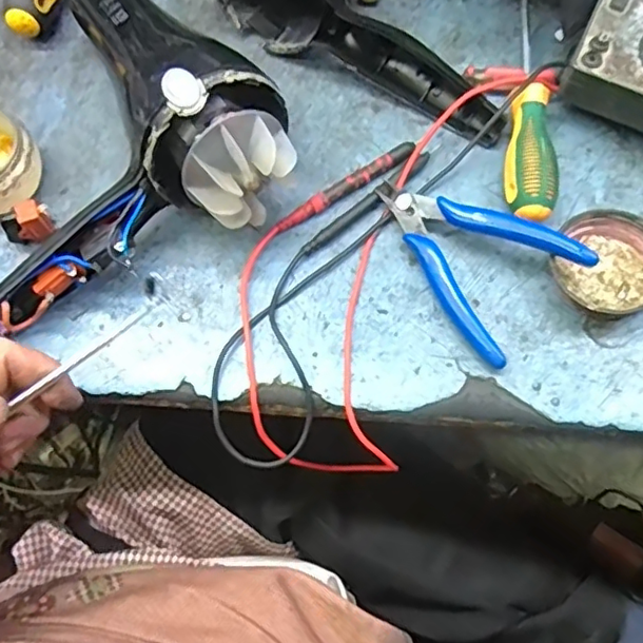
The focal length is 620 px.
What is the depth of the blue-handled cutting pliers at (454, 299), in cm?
35.7
